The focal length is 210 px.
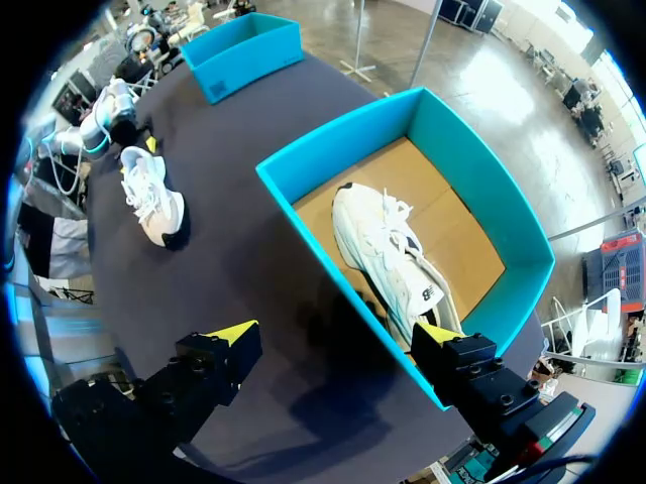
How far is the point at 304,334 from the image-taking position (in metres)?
0.323

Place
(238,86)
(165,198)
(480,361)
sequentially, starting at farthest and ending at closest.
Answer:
(238,86)
(165,198)
(480,361)

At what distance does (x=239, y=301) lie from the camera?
1.079 feet

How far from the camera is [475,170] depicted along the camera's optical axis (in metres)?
0.286

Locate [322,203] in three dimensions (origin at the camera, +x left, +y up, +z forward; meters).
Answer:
(0.025, 0.077, 0.358)

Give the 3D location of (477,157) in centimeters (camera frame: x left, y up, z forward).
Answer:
(-22.7, 14.6, 26.6)

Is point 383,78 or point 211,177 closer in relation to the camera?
point 211,177

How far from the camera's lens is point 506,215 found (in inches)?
10.95

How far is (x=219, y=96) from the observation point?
39.7cm

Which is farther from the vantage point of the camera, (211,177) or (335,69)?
(335,69)

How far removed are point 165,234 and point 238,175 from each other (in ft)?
0.607

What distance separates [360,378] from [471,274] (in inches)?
10.86

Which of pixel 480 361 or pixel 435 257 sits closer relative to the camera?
pixel 480 361

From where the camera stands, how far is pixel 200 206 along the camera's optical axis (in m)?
0.357

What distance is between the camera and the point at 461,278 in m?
0.340

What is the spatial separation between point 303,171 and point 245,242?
0.160m

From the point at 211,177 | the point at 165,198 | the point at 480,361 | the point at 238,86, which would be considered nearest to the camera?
the point at 480,361

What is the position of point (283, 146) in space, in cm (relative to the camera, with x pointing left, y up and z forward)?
(10.8, 20.3, 38.2)

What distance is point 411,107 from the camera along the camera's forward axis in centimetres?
29.0

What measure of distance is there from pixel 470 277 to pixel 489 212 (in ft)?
0.418

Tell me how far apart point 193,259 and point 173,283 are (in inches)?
2.91

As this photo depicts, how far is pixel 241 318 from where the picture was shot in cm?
32.4

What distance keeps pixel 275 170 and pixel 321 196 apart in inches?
5.05
